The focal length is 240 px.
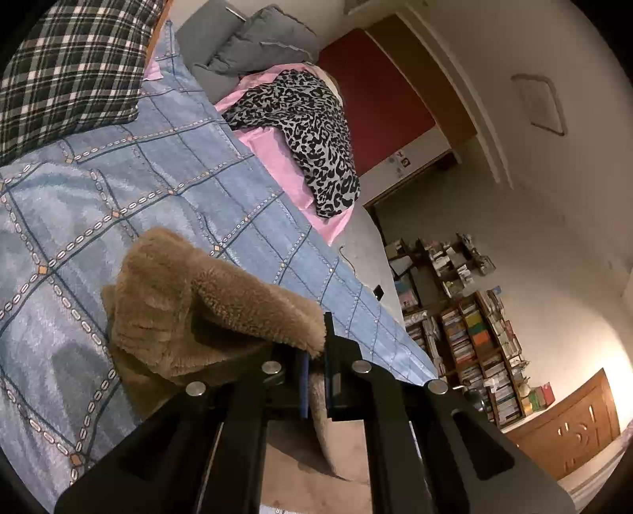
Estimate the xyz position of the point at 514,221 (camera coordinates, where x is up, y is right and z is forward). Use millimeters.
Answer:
(622, 3221, 2897)

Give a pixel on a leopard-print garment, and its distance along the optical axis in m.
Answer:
(312, 131), 0.935 m

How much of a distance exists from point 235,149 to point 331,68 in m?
3.154

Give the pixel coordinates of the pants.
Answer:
(190, 300)

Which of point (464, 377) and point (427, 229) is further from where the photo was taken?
point (427, 229)

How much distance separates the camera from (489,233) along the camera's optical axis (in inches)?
123.16

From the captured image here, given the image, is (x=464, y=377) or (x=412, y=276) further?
(x=412, y=276)

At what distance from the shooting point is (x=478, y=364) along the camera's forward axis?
6.603ft

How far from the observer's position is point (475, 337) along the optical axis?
7.398 ft

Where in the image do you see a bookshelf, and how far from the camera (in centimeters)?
[463,324], 248.5 centimeters

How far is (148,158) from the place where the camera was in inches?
12.77

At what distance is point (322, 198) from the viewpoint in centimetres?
102.1

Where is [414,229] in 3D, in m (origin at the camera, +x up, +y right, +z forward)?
(0.578, 1.913, 4.334)

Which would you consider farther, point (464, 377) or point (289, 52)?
point (464, 377)

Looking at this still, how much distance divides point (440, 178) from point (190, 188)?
5.849m

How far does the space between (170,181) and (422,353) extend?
3.828 feet

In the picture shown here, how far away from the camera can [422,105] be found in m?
2.767

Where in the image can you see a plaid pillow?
(67, 67)

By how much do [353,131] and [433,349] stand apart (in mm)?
3066

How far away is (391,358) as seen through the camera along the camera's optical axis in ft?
2.565

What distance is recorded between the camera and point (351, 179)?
104.7cm

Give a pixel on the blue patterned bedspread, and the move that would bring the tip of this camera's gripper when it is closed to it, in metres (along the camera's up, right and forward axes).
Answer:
(118, 189), offset (0.131, -0.265, 0.112)
